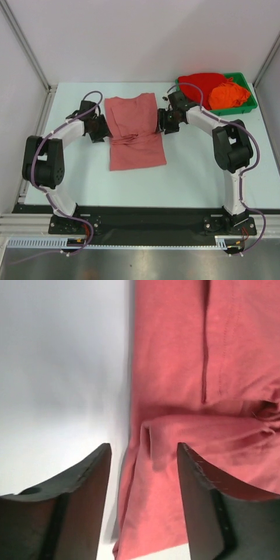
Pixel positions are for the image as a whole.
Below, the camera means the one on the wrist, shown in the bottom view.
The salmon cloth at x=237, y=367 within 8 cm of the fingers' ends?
nope
